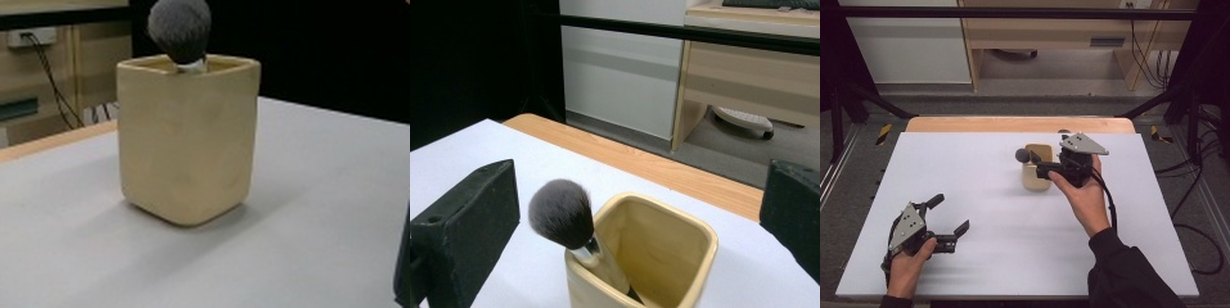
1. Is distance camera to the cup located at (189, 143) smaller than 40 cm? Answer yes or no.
yes
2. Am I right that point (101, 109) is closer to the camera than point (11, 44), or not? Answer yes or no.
no
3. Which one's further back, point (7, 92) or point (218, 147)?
point (7, 92)
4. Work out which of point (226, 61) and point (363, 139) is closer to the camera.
point (226, 61)
